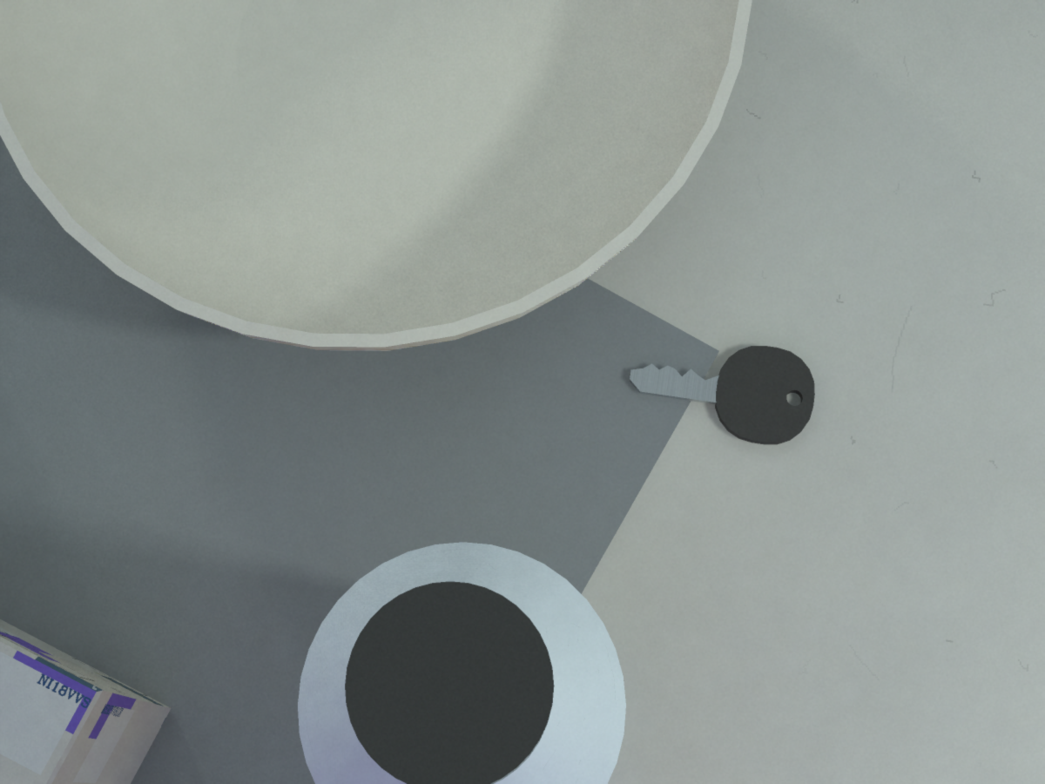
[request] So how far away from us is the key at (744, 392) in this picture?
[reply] 455 millimetres
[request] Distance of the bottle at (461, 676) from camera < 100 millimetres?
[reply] nope
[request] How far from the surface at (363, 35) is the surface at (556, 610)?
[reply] 217 millimetres
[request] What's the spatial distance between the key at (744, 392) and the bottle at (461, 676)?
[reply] 206 millimetres
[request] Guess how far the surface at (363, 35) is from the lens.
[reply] 474 millimetres
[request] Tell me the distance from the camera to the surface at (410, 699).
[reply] 263 millimetres
